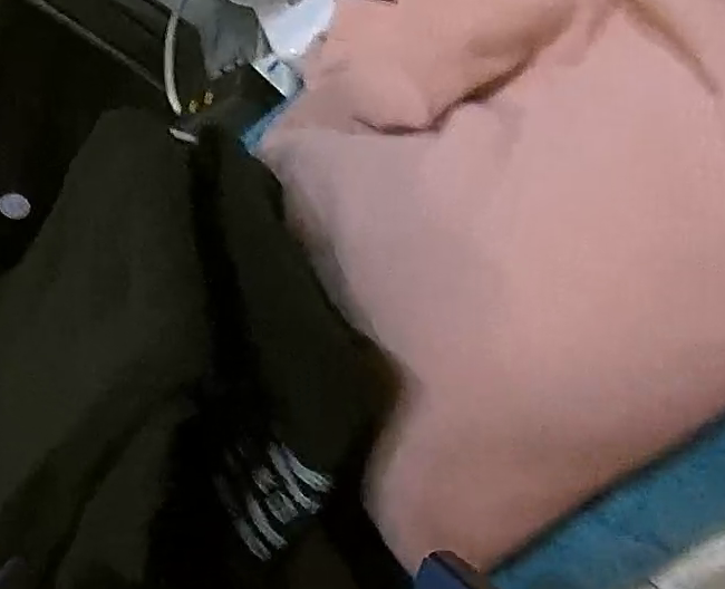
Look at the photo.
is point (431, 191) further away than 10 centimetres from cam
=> yes
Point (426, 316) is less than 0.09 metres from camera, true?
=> no
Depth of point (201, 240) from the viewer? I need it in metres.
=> 0.203 metres
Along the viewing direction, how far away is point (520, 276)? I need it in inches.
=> 7.2 inches
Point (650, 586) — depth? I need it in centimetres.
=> 21.5 centimetres
